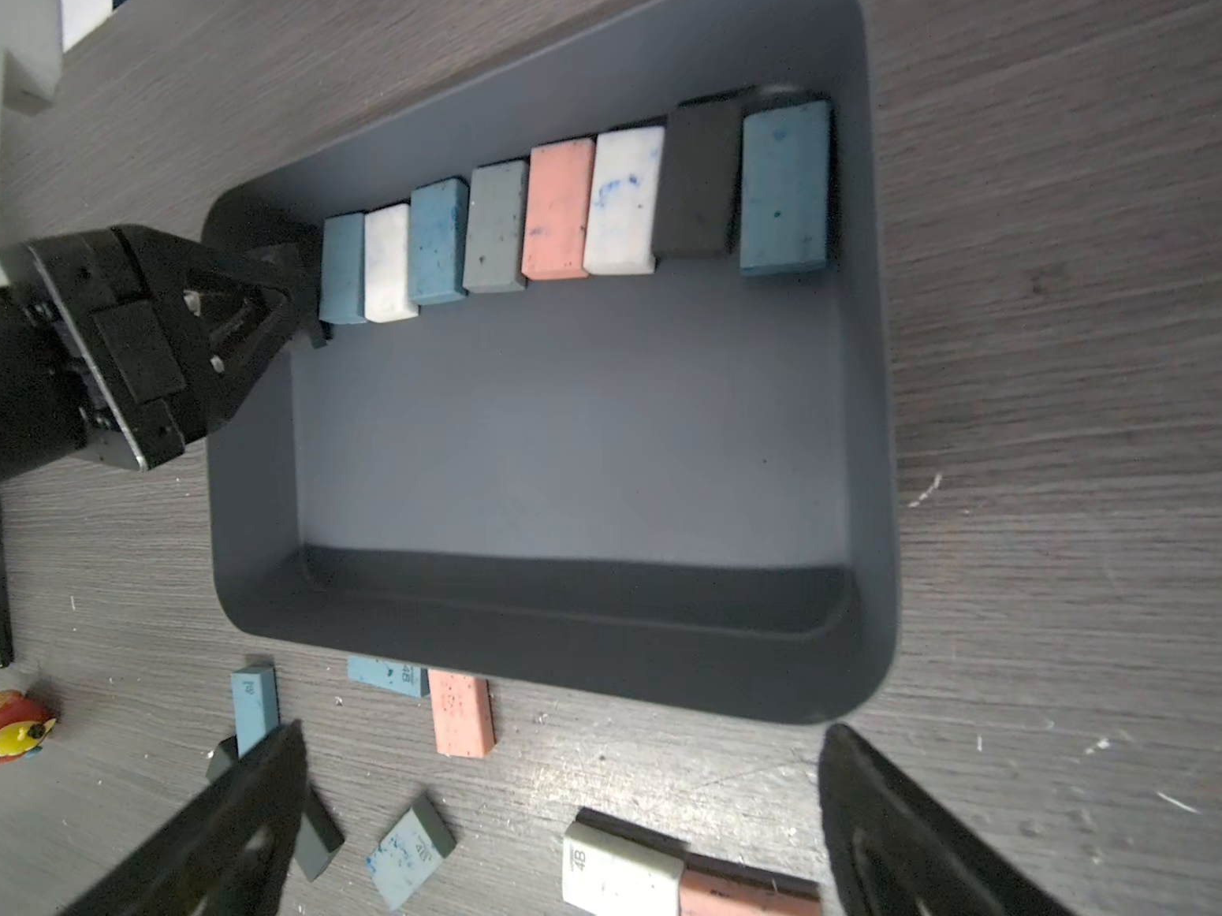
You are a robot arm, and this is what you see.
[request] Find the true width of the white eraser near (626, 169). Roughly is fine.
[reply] 24 millimetres
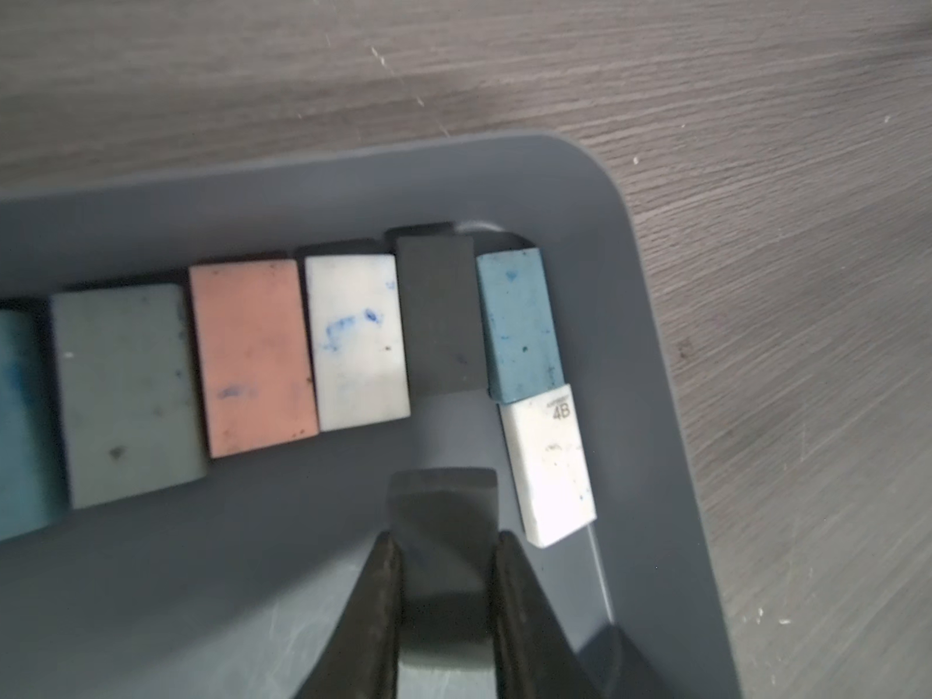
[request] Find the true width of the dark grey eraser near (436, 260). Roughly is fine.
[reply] 24 millimetres
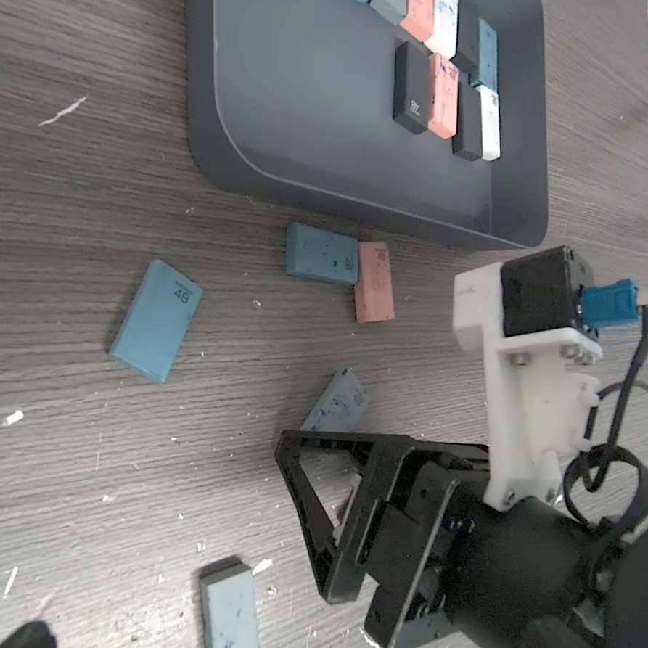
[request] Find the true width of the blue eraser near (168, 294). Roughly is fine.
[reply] 25 millimetres
